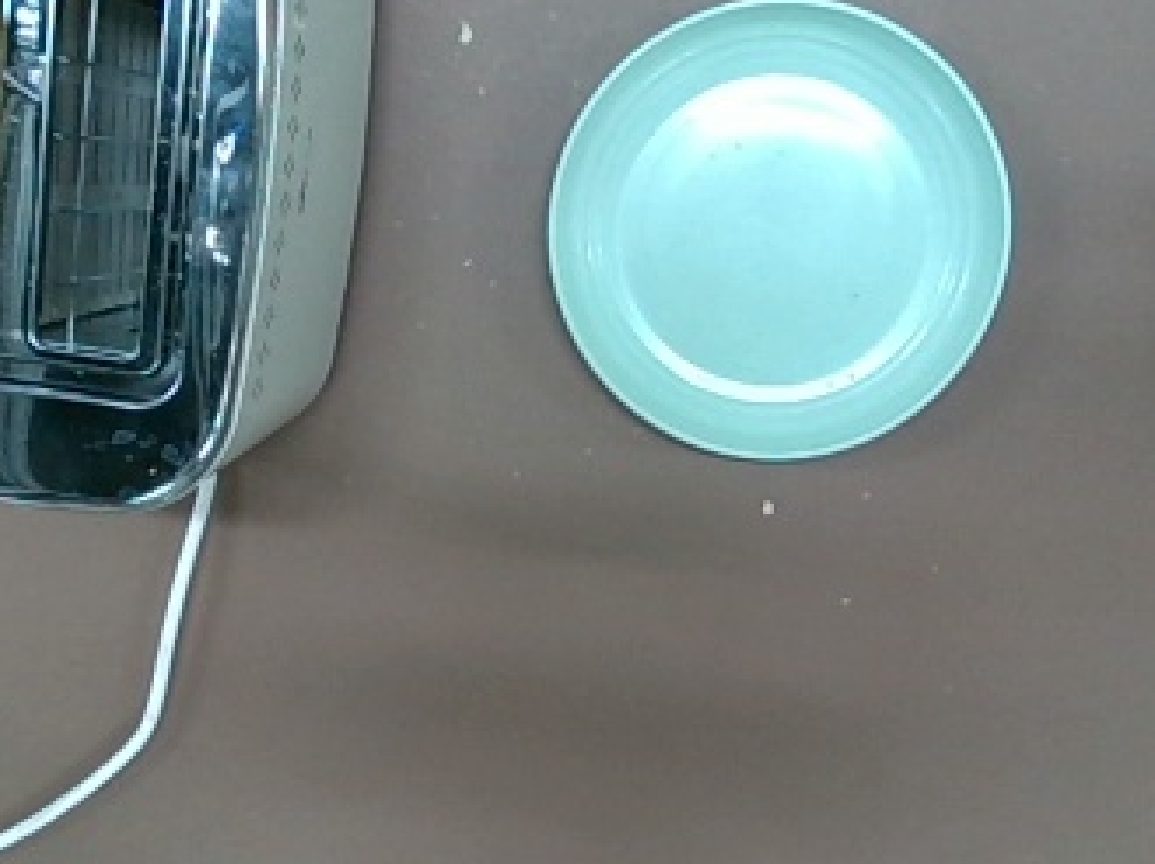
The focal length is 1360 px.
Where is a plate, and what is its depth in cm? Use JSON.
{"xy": [782, 197], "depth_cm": 59.9}
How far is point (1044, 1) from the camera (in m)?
0.583
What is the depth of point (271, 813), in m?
0.672
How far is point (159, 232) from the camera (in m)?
0.437
